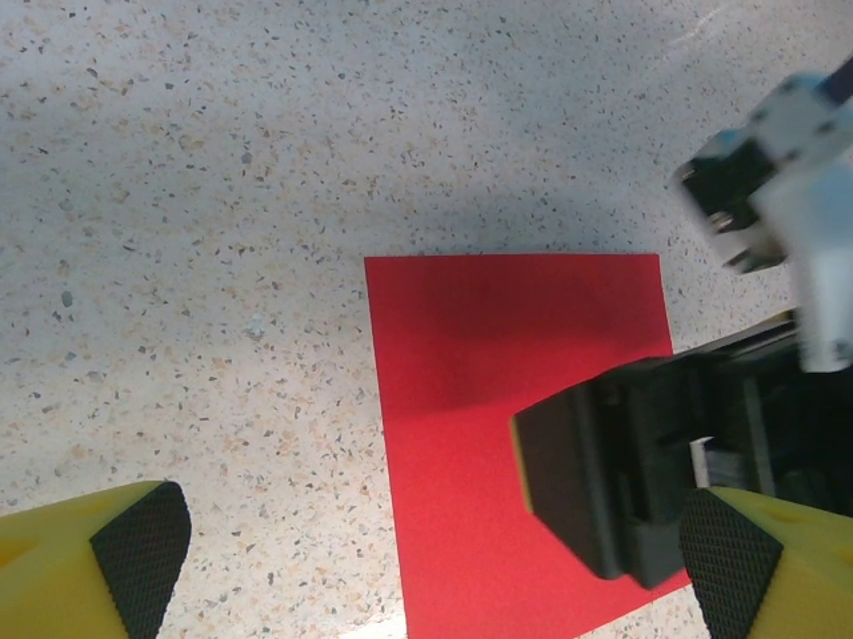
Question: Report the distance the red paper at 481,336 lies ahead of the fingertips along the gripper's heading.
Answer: 15.3 cm

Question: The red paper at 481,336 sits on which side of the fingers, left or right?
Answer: right

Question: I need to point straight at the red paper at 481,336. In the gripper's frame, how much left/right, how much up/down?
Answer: right: 2.3 cm; down: 4.9 cm

